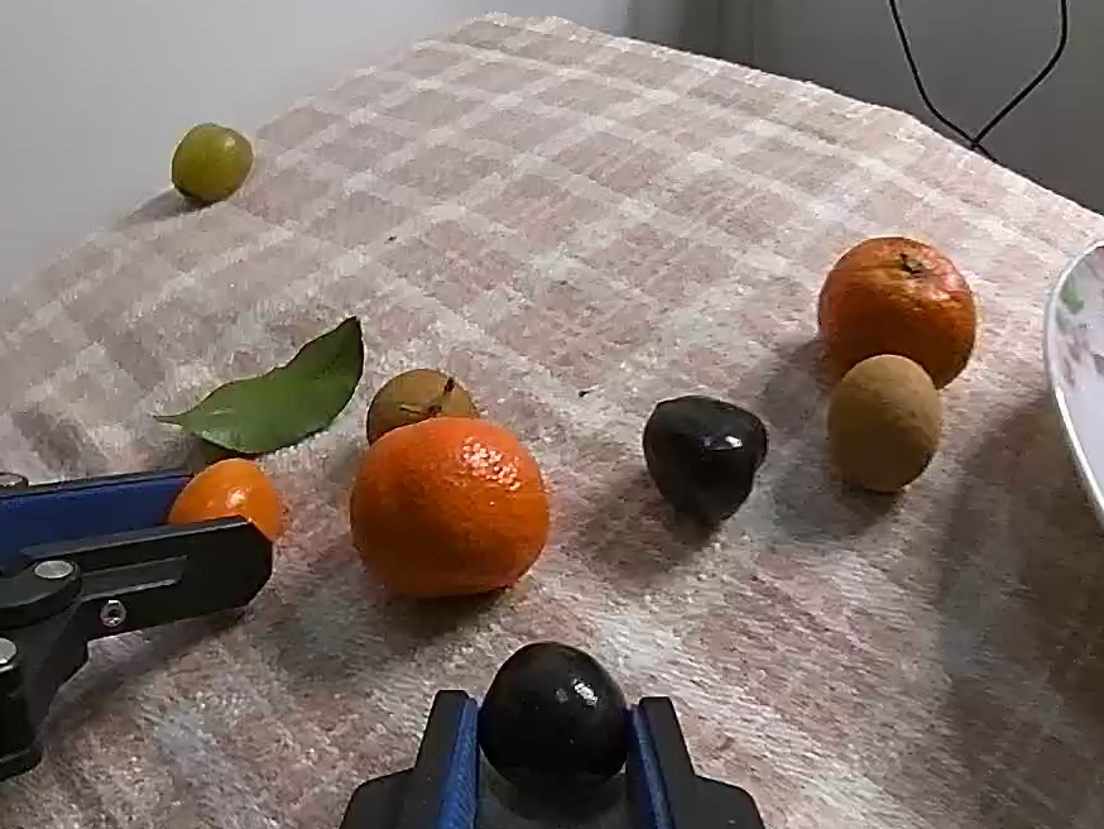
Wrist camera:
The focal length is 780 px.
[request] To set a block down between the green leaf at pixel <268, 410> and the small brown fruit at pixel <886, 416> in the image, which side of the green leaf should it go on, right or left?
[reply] Right
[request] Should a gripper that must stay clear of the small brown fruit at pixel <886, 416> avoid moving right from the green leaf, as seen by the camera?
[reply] Yes
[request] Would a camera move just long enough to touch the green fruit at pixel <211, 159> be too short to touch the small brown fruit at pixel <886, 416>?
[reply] No
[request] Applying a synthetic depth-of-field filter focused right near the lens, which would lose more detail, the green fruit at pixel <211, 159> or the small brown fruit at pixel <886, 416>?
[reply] The green fruit
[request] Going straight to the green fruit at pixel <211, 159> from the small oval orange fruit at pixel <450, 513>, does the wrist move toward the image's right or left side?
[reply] Left
